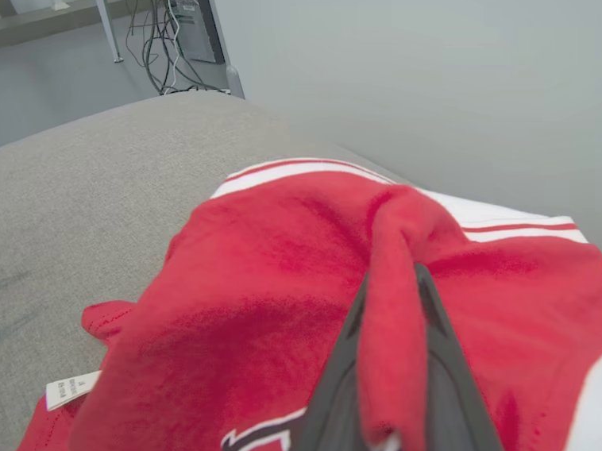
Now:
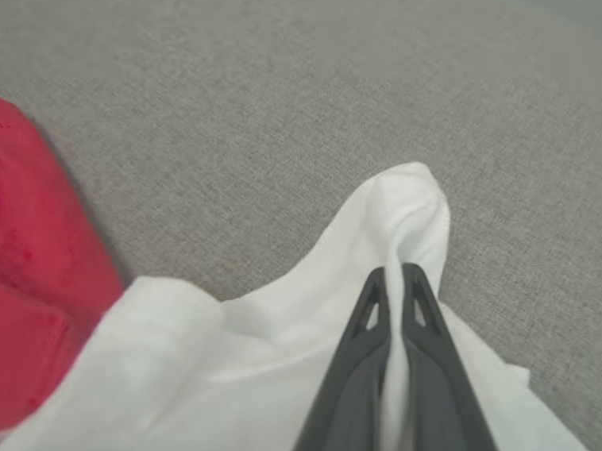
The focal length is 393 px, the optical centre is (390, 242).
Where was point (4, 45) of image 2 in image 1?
hidden
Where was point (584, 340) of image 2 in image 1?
out of view
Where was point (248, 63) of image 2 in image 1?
hidden
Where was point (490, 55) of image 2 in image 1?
hidden
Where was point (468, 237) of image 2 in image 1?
hidden
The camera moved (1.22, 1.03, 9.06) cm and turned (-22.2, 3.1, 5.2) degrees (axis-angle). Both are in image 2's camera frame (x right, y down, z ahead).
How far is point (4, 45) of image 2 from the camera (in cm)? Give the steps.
Same point in image 1: hidden, so can't triangulate
Estimated depth: about 18.2 cm
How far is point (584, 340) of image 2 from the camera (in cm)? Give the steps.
Same point in image 1: out of view, so can't triangulate
Estimated depth: about 12.8 cm
